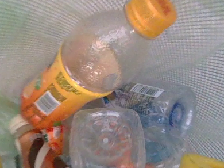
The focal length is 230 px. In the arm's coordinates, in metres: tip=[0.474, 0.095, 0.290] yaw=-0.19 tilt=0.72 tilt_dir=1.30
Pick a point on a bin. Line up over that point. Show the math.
Bin: at (192, 48)
Spot straight below the gripper: (82, 152)
Gap right in the image ≈ 0.078 m
Gap up in the image ≈ 0.075 m
Image right, in the arm's axes = (cos(yaw), sin(yaw)) = (cos(-0.19), sin(-0.19)) = (0.982, -0.189)
Image up, in the arm's axes = (-sin(yaw), cos(yaw)) = (0.189, 0.982)
Move = gap right · image right + gap up · image up = 0.078 · (0.982, -0.189) + 0.075 · (0.189, 0.982) = (0.091, 0.059) m
New position = tip + move = (0.474, 0.095) + (0.091, 0.059) = (0.565, 0.154) m
Length of the move = √(0.091² + 0.059²) = 0.108 m
Lined up to begin with (within 0.02 m)? 0.108 ≥ 0.02, so no
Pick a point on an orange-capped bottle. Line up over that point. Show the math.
Orange-capped bottle: at (88, 65)
Spot straight below the gripper: (82, 152)
Gap right in the image ≈ 0.003 m
Gap up in the image ≈ 0.064 m
Image right, in the arm's axes = (cos(yaw), sin(yaw)) = (cos(-0.19), sin(-0.19)) = (0.982, -0.189)
Image up, in the arm's axes = (-sin(yaw), cos(yaw)) = (0.189, 0.982)
Move = gap right · image right + gap up · image up = 0.003 · (0.982, -0.189) + 0.064 · (0.189, 0.982) = (0.015, 0.062) m
New position = tip + move = (0.474, 0.095) + (0.015, 0.062) = (0.489, 0.157) m
Length of the move = √(0.015² + 0.062²) = 0.064 m
Lined up to begin with (within 0.02 m)? 0.064 ≥ 0.02, so no
